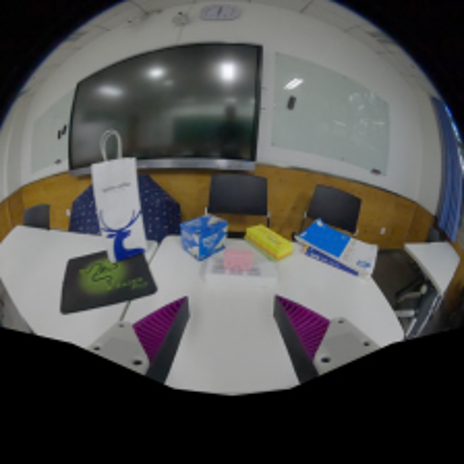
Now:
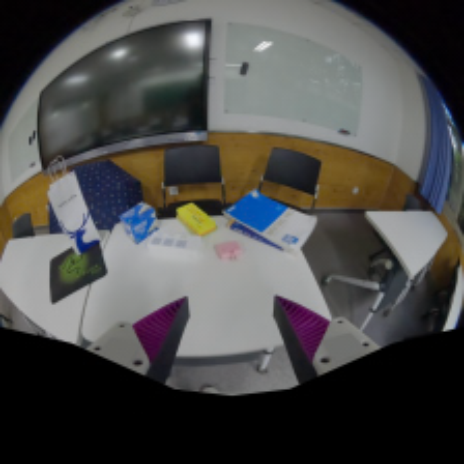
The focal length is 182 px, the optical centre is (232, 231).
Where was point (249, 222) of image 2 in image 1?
[324, 247]
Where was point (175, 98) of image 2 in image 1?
[225, 122]
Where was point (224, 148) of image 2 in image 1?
[270, 181]
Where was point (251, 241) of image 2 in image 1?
[327, 267]
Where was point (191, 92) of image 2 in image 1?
[242, 119]
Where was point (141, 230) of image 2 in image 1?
[208, 245]
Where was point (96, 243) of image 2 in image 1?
[139, 253]
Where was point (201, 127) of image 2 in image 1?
[250, 157]
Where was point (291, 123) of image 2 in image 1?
[331, 161]
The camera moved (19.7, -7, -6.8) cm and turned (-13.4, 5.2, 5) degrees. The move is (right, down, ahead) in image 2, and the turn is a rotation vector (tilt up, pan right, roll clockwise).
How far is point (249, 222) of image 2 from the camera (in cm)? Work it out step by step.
Same point in image 1: (324, 247)
Lens distortion: too large to triangulate
Estimated depth ≈ 65.6 cm
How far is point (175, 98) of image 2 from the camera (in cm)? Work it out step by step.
Same point in image 1: (225, 122)
Lens distortion: too large to triangulate
Estimated depth ≈ 102.3 cm
